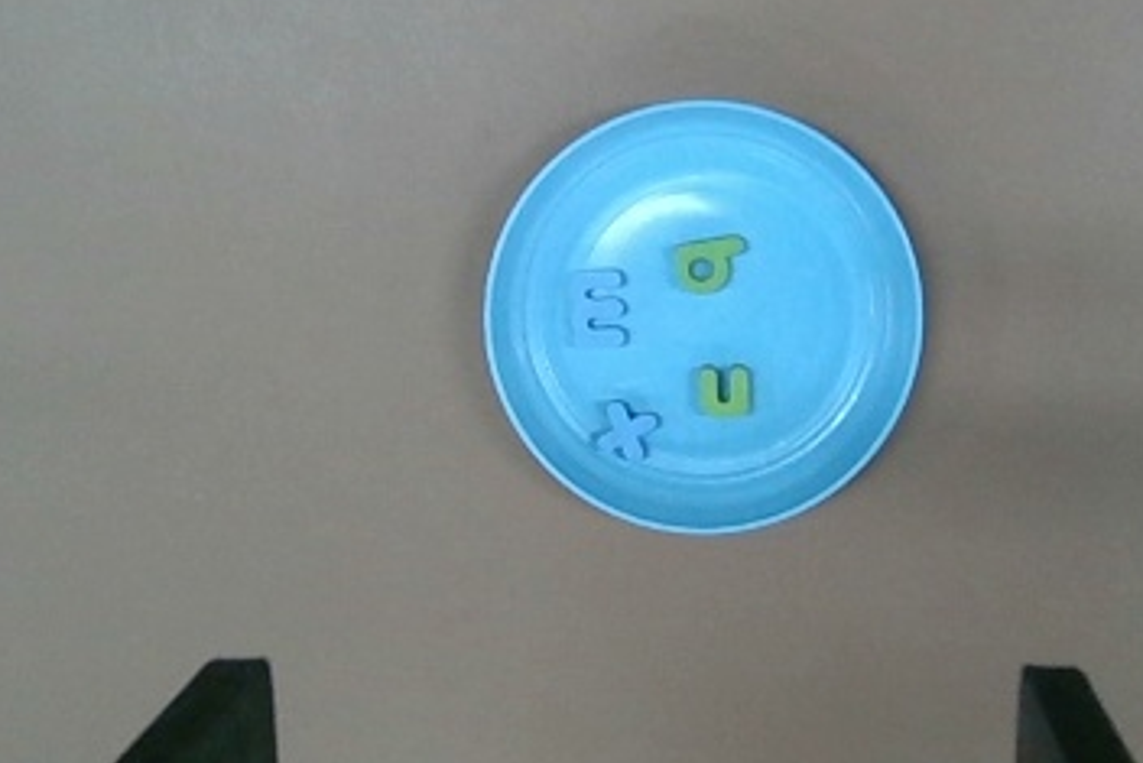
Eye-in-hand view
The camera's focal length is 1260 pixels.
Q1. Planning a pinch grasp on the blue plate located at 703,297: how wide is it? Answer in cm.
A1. 19.9 cm wide.

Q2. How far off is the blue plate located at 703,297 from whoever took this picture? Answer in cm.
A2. Close to 59.5 cm.

